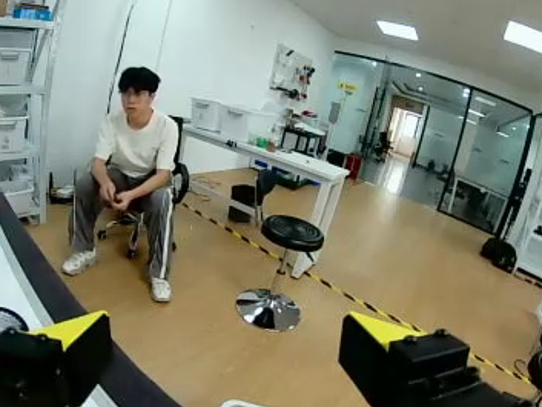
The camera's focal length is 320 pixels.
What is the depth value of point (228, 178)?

410.5 centimetres

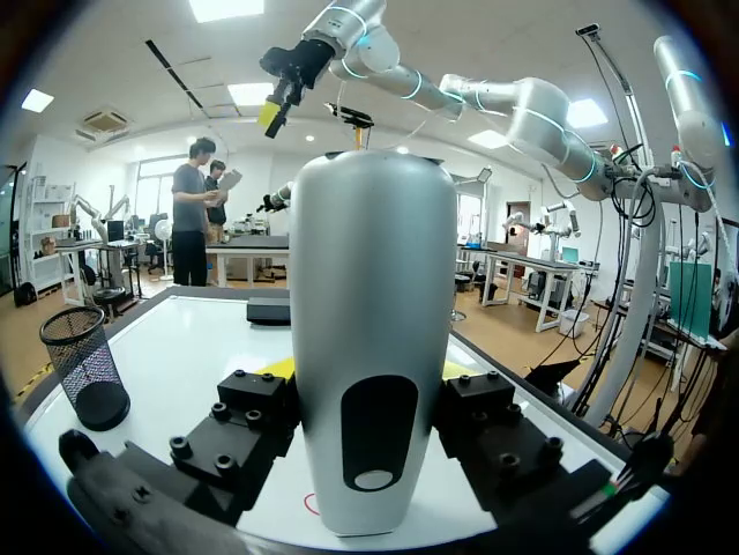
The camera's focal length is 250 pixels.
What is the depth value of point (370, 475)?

6.8 centimetres

